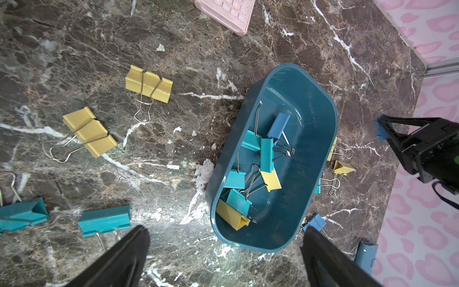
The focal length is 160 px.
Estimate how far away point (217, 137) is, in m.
0.255
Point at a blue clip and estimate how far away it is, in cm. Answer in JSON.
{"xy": [102, 220], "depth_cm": 19.3}
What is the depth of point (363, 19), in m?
0.358
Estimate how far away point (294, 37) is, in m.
0.291
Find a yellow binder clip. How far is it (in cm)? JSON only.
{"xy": [86, 128], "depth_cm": 17.8}
